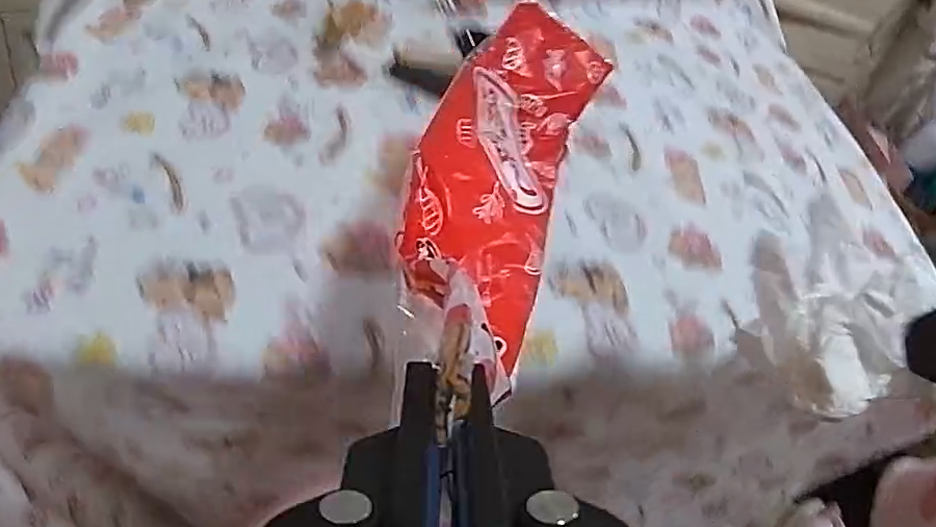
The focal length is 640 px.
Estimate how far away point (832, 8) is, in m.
0.798
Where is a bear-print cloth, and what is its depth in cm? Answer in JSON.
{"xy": [163, 326], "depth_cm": 21.7}
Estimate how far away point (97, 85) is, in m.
0.304
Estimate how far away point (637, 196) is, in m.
0.328
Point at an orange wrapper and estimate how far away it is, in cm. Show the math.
Pixel: (492, 147)
Opposite edges: (412, 167), (550, 212)
Apparent size = sqrt((550 - 412)^2 + (212 - 167)^2) = 145 px
Actual size ≈ 4.1 cm
Distance = focal length * actual size / apparent size = 640 * 4.1 / 145 = 18.1 cm
